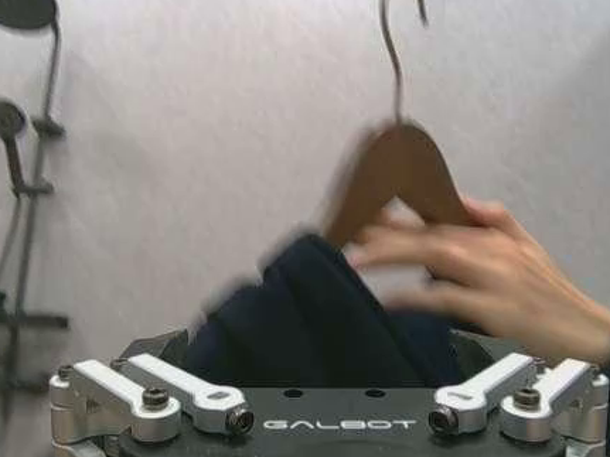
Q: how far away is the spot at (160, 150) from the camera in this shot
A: About 1.393 meters
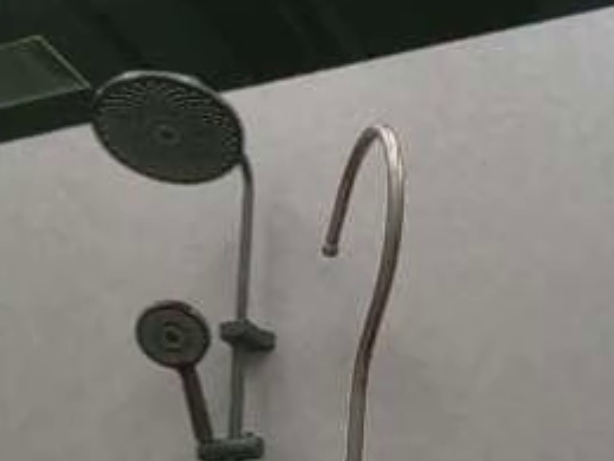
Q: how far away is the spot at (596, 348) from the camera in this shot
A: About 0.976 meters
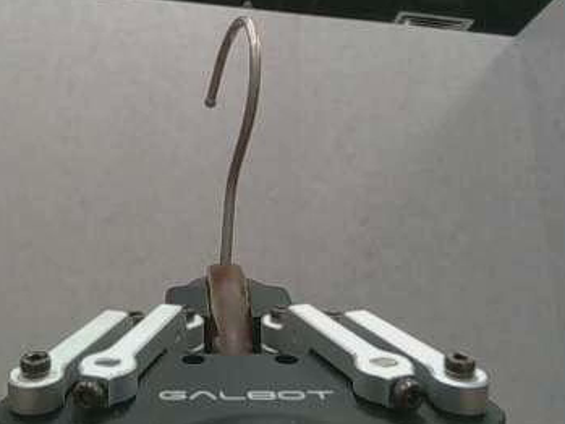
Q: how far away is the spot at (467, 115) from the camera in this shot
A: About 1.565 meters
